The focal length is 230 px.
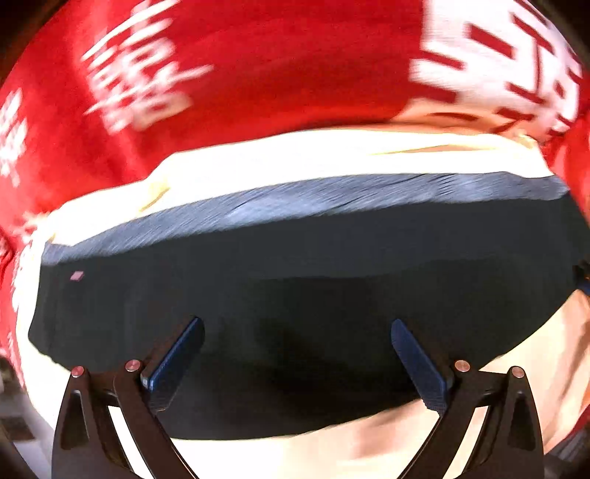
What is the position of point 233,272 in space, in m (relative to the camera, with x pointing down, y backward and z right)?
(0.015, -0.155, -0.043)

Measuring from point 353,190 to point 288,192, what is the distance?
0.05 m

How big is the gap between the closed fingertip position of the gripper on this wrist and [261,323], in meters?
0.03

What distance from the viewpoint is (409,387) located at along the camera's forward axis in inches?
4.31

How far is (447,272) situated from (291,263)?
0.11 m

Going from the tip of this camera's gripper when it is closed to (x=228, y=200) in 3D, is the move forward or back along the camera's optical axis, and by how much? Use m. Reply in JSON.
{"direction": "forward", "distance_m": 0.049}

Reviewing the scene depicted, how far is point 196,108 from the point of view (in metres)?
0.16

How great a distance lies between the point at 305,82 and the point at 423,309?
0.624 ft

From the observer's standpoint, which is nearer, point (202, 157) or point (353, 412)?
point (353, 412)

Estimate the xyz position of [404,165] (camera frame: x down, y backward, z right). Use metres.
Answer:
(-0.072, -0.169, 0.093)

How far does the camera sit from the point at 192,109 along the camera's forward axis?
0.16 metres

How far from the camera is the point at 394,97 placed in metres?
0.16

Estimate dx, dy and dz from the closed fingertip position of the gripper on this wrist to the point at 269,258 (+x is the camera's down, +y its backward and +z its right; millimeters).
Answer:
(-29, -23, -17)

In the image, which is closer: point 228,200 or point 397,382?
point 397,382

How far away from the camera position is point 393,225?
147 millimetres

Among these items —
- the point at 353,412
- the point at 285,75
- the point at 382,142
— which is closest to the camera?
the point at 353,412

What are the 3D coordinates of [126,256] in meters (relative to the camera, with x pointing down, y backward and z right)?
(0.006, -0.186, -0.172)

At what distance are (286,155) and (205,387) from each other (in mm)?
198

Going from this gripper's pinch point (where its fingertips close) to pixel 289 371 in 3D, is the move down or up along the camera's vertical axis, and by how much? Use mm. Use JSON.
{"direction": "down", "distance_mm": 39}

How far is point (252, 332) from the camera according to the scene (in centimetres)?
13.8

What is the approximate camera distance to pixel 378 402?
0.11 meters

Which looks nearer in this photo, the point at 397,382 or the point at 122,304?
the point at 397,382

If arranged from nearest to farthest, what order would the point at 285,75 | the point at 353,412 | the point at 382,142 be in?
the point at 353,412 < the point at 285,75 < the point at 382,142

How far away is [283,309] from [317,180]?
0.10m

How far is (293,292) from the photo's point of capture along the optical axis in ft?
0.47

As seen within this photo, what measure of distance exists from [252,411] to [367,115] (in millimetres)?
256

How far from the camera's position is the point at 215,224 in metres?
0.17
